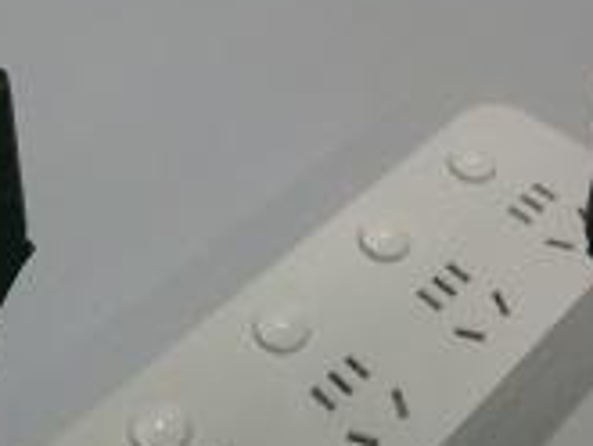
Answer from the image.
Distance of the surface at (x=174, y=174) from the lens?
29.4 cm
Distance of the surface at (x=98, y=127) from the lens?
30.9 cm
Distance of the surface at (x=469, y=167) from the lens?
25.1 cm
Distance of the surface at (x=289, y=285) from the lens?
22.8 cm
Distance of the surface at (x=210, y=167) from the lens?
29.6 cm
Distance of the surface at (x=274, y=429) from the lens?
20.3 cm
